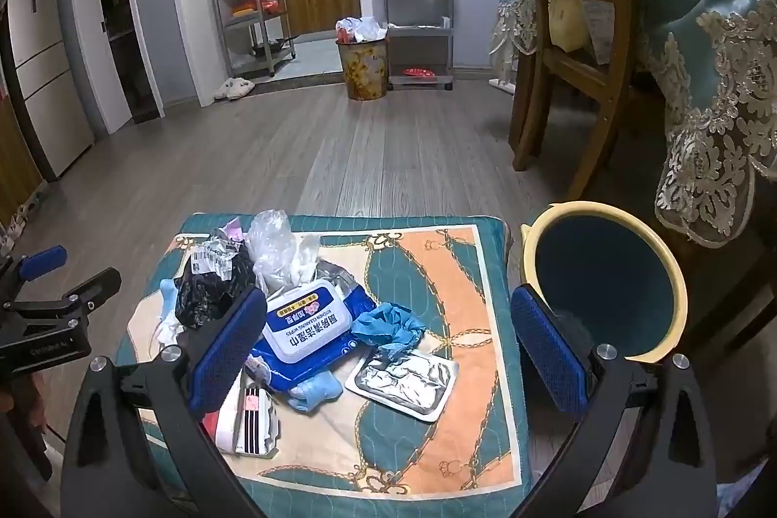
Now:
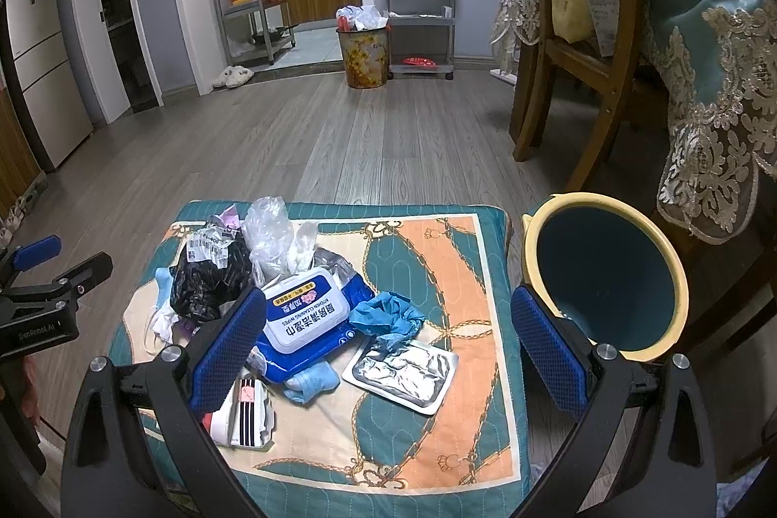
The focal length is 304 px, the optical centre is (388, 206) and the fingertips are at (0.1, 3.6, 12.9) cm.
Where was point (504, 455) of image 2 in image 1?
[505, 460]
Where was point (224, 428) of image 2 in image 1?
[229, 435]
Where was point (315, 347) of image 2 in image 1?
[318, 357]
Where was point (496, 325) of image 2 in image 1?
[495, 334]
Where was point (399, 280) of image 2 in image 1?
[400, 291]
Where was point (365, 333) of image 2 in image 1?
[367, 343]
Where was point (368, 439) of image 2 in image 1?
[370, 447]
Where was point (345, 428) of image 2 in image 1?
[348, 435]
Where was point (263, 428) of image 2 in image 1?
[268, 435]
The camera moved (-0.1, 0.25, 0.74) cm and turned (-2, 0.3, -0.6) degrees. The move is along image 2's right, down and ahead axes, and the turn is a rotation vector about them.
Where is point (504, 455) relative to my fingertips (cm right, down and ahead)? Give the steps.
Match in image 1: (505, 460)
Lens distortion: too large to triangulate
Estimated depth ≈ 18.5 cm
Right of the camera ≈ 10.3 cm
Down from the camera ≈ 21.9 cm
Offset = (right, down, depth) - fingertips = (10.3, 21.9, 18.5) - (0.1, 3.6, 12.9) = (10.2, 18.3, 5.6) cm
Between the fingers? no
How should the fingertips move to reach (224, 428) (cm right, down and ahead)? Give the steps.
Match in image 1: (229, 435)
Lens distortion: too large to triangulate
Estimated depth ≈ 18.8 cm
Right of the camera ≈ -14.8 cm
Down from the camera ≈ 19.9 cm
Offset = (right, down, depth) - fingertips = (-14.8, 19.9, 18.8) - (0.1, 3.6, 12.9) = (-14.9, 16.3, 5.9) cm
Between the fingers? no
